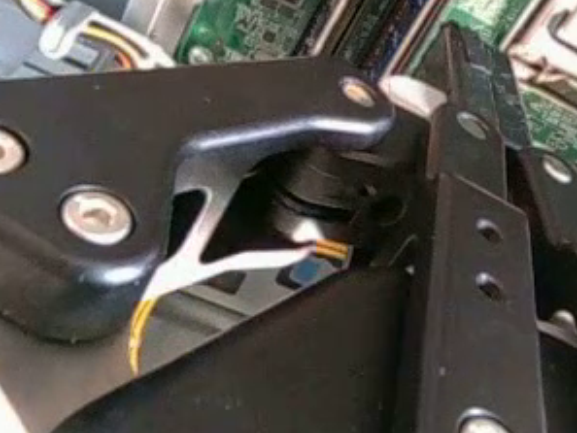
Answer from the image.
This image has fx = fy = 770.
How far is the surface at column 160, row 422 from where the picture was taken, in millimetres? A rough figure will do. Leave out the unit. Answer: 66
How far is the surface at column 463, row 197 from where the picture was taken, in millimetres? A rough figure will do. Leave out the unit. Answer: 98
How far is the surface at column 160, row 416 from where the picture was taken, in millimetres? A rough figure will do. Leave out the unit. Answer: 66
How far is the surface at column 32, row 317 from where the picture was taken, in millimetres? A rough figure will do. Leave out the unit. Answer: 76
